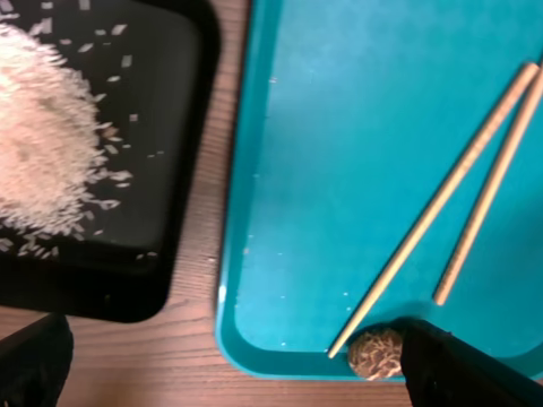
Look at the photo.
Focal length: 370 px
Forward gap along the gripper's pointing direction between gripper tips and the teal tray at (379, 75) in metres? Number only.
0.159
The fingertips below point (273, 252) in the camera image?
yes
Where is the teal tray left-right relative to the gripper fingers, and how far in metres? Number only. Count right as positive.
0.084
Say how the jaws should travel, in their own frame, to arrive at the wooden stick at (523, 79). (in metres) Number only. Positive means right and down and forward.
(0.173, -0.043, 0.162)
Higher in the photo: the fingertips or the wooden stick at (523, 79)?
the wooden stick at (523, 79)
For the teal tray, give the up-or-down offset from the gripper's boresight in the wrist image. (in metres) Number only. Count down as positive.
-0.045
